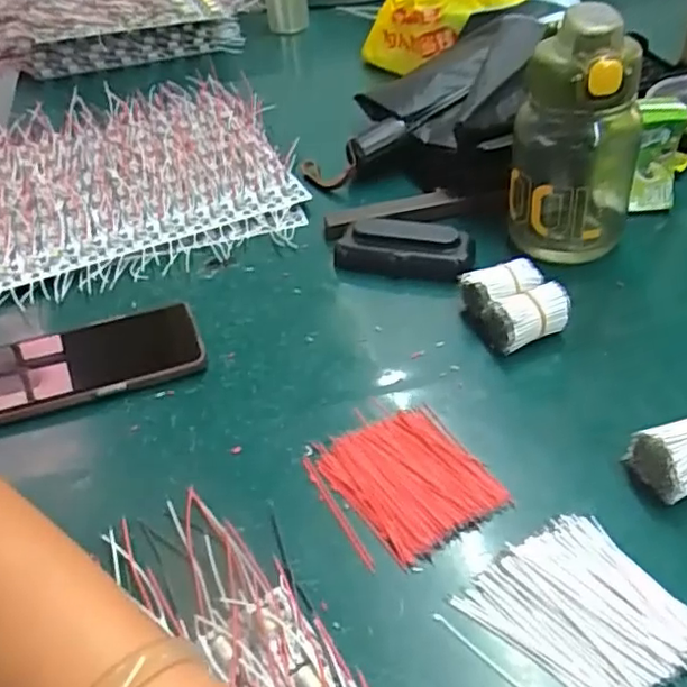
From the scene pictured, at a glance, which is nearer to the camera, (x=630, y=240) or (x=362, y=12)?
(x=630, y=240)

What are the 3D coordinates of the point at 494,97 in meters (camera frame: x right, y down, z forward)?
(0.123, -0.201, 0.569)

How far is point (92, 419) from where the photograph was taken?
43.9cm

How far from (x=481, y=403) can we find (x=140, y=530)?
21.5 cm

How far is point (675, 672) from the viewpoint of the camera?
29.8cm

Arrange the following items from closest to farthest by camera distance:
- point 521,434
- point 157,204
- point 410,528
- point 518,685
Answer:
point 518,685 < point 410,528 < point 521,434 < point 157,204

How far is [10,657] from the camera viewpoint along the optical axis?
247 mm

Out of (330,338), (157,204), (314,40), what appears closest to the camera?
(330,338)

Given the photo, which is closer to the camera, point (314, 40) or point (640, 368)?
point (640, 368)

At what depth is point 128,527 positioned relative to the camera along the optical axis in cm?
37.6

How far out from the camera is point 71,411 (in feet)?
1.466

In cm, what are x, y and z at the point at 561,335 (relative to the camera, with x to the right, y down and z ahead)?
(14.9, -0.6, 47.6)

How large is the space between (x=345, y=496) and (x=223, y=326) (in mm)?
177

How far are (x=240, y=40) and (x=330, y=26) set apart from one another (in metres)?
0.130

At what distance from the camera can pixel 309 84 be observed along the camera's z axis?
1043 millimetres

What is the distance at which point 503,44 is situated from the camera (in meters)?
0.619

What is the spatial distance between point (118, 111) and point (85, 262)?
276mm

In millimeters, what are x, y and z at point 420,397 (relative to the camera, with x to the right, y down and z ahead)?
(49, 34, 441)

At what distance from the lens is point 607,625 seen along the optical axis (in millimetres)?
317

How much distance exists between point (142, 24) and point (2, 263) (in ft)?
1.488

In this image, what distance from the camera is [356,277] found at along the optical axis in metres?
0.547

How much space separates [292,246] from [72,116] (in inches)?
13.05

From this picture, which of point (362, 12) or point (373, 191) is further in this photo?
point (362, 12)
